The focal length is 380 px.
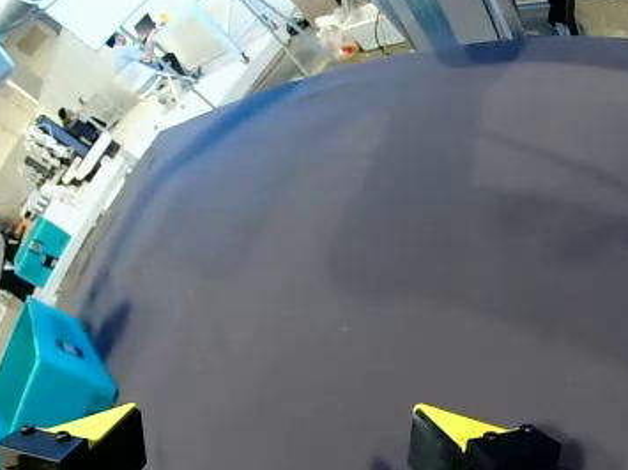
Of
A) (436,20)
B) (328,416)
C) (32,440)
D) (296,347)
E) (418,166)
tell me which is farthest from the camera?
(436,20)

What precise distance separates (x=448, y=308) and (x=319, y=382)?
129 millimetres

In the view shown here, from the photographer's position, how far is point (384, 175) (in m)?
0.41

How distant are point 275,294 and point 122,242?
1.851 feet

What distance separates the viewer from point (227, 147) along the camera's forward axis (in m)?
0.72

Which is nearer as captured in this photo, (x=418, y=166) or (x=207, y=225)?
(x=418, y=166)

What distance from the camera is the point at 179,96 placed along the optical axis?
387.1 cm

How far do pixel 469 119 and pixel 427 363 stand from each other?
0.27 metres

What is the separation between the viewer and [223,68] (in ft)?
11.66

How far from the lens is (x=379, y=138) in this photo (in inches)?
17.83

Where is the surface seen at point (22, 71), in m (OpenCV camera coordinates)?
(-4.618, -2.855, 4.297)

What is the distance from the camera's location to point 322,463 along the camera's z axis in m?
0.26

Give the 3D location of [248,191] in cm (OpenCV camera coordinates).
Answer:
(-9.9, -6.7, 56.5)

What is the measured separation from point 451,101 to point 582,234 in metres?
0.24

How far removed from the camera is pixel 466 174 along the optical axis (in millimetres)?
347

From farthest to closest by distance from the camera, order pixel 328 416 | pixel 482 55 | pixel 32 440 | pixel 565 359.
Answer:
1. pixel 482 55
2. pixel 328 416
3. pixel 565 359
4. pixel 32 440

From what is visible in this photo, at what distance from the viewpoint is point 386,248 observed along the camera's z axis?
35.6 centimetres

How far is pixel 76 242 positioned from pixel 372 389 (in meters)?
1.56

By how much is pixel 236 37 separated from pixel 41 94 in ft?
12.57

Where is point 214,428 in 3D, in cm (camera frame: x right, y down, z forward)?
(-10.1, 20.2, 34.4)

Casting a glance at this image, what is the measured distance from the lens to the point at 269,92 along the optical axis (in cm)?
75.1

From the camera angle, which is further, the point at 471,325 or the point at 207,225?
the point at 207,225

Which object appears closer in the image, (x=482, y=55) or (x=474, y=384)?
(x=474, y=384)
